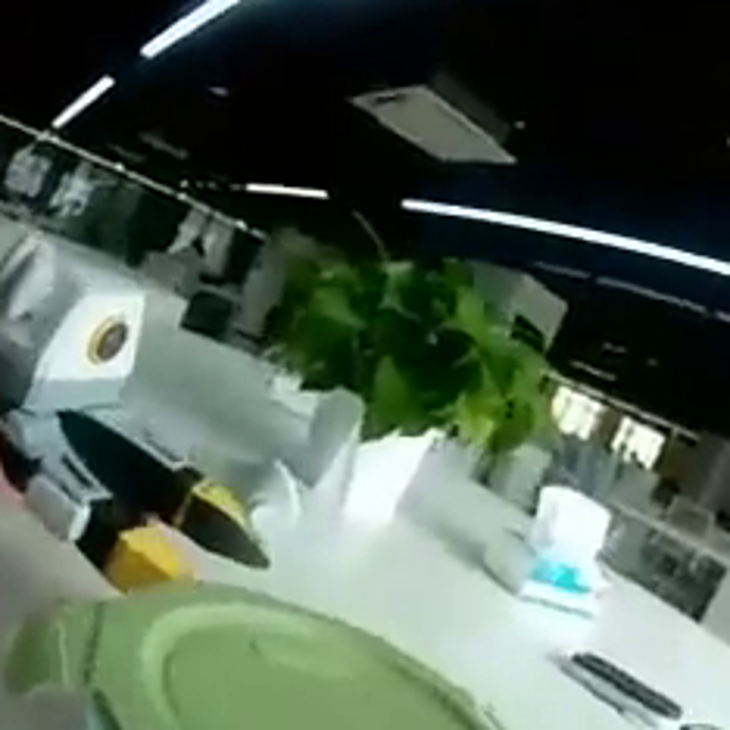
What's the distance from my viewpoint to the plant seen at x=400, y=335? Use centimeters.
Approximately 69.1 centimeters.
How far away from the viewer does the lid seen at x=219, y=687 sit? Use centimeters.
Close to 20.2 centimeters.
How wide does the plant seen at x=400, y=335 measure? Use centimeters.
18.6 centimeters
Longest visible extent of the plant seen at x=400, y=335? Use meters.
Somewhere around 0.309 meters.
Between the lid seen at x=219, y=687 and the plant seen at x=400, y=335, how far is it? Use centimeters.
About 53.2 centimeters.
